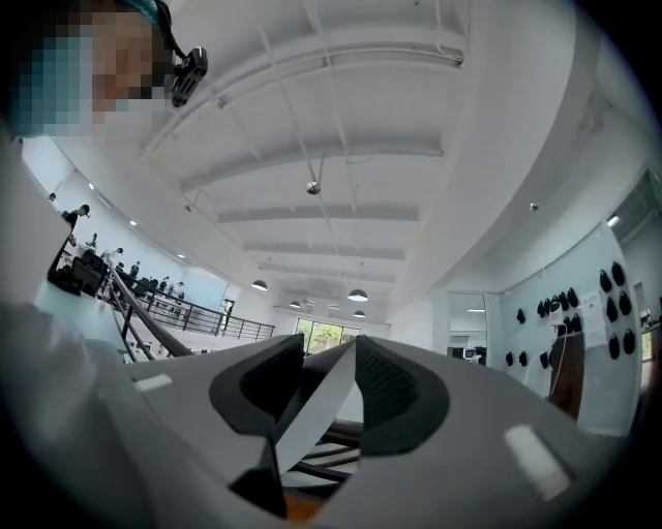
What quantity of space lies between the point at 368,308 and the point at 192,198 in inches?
277.65

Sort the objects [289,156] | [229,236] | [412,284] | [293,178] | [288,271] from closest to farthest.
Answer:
[289,156] → [293,178] → [412,284] → [229,236] → [288,271]

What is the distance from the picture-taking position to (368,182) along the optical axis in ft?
8.424

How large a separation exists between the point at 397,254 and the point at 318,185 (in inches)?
123.40

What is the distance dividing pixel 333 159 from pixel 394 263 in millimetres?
3370

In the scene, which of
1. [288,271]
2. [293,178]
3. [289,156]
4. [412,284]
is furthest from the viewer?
[288,271]

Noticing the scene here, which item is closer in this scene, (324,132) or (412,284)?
(324,132)

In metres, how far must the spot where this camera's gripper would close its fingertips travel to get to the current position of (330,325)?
6.926

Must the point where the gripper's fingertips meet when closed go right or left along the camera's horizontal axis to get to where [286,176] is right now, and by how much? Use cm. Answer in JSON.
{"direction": "left", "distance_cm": 76.5}

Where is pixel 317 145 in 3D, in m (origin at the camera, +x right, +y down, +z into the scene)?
(-0.147, -1.769, 2.084)

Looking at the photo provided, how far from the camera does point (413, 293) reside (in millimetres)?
3184

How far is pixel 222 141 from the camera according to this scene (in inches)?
79.03

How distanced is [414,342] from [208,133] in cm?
579.4

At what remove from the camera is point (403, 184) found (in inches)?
95.71

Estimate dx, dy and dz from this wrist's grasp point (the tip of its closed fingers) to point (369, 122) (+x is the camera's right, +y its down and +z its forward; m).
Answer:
(0.583, -1.898, 1.544)

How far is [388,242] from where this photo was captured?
389.1 centimetres

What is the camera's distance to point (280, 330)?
679.3cm

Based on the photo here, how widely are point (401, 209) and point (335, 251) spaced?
2.200m

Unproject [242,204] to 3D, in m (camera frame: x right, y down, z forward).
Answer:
(-2.157, -1.446, 3.616)

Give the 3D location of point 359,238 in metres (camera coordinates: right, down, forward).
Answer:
(0.851, -0.576, 3.987)

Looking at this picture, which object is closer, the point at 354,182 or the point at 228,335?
the point at 354,182

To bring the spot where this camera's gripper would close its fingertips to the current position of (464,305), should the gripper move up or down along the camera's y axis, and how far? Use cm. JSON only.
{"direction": "down", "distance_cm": 89.7}

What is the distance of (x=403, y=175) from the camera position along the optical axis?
2.264 metres

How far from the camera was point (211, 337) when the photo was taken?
4.237 meters

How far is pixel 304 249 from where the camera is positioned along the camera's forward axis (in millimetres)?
4755

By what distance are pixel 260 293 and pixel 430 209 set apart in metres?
6.977

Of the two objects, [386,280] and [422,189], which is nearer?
[422,189]
